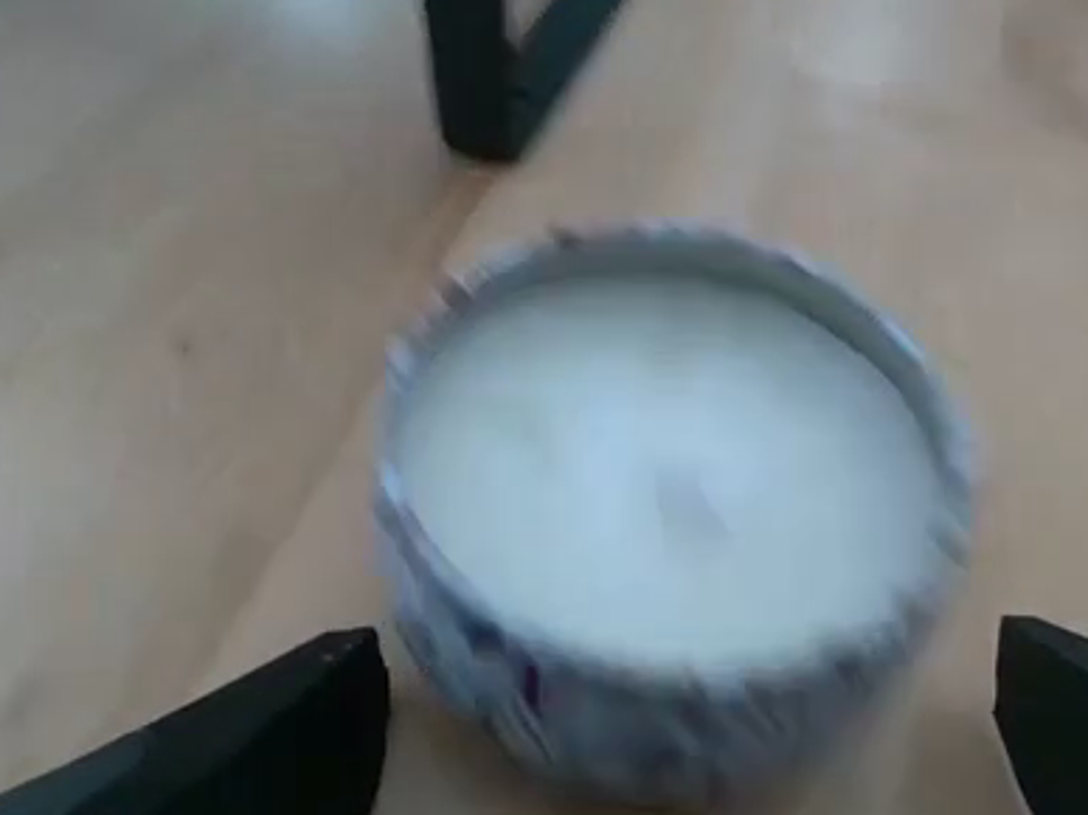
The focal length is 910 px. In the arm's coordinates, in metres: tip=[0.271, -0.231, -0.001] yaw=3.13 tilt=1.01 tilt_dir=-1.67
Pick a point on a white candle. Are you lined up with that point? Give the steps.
White candle: at (667, 498)
Going straight down, the gripper lands at: (701, 664)
Gap right in the picture ≈ -0.008 m
Gap up in the picture ≈ 0.009 m
Picture right, in the arm's axes = (cos(yaw), sin(yaw)) = (cos(3.13), sin(3.13)) = (-1.000, 0.012)
Picture up, in the arm's axes = (-sin(yaw), cos(yaw)) = (-0.012, -1.000)
Move = gap right · picture right + gap up · picture up = -0.008 · (-1.000, 0.012) + 0.009 · (-0.012, -1.000) = (0.008, -0.009) m
New position = tip + move = (0.271, -0.231) + (0.008, -0.009) = (0.279, -0.240) m
Length of the move = √(0.008² + (-0.009)²) = 0.012 m
Lined up (within 0.02 m)? 0.012 < 0.02, so yes
